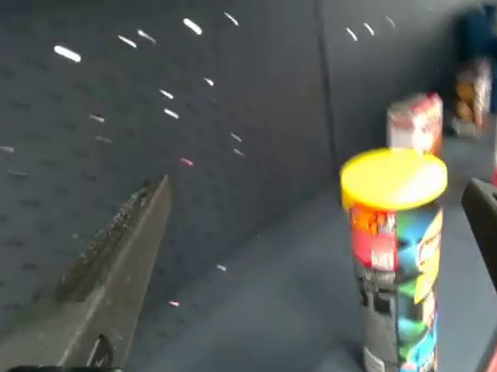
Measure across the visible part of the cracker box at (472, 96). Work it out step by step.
True size ≈ 7.4 cm
Opposite edges: (457, 95), (489, 99)
Apparent size = √((489 - 457)² + (99 - 95)²) = 32 px
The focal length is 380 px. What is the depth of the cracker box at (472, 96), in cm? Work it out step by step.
Depth = focal length · true size / apparent size = 380 · 7.4 / 32 = 87.9 cm
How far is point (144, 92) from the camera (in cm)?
35.1
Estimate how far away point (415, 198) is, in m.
0.246
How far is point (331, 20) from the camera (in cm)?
50.2
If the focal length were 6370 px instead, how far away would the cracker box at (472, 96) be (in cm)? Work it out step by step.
Depth = focal length · true size / apparent size = 6370 · 7.4 / 32 = 1473.1 cm
